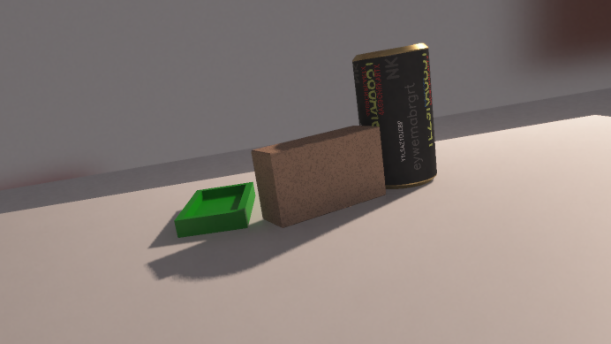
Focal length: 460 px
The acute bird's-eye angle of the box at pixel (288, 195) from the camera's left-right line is 31 deg.
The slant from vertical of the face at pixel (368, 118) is 0 deg.
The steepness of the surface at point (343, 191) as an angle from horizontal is 90 deg.
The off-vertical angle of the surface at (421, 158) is 0 deg.
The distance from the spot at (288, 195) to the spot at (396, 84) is 5.3 inches.
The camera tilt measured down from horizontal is 12 deg.
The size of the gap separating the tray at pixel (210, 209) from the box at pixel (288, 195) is 0.5 inches.
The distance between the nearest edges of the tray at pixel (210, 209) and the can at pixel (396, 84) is 4.4 inches.
